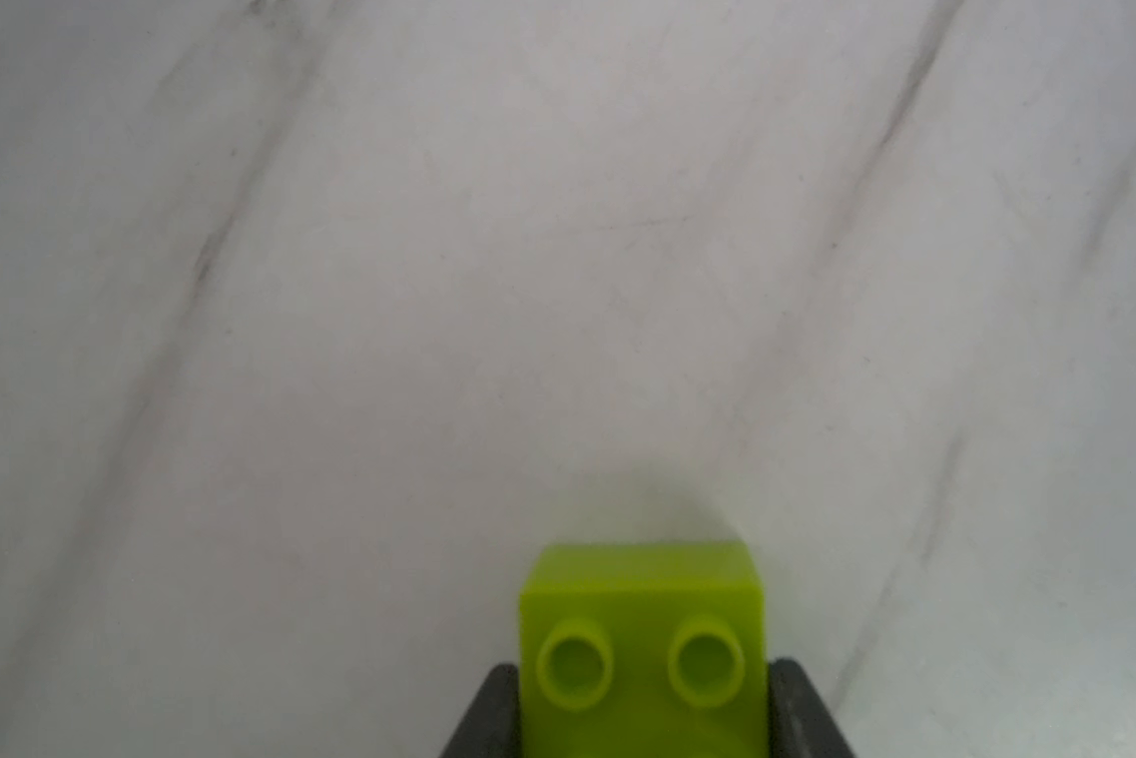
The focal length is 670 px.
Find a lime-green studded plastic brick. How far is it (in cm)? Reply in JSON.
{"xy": [643, 623], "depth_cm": 8.2}
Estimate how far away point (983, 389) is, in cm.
9.9
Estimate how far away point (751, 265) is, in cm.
10.0
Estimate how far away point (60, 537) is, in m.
0.100
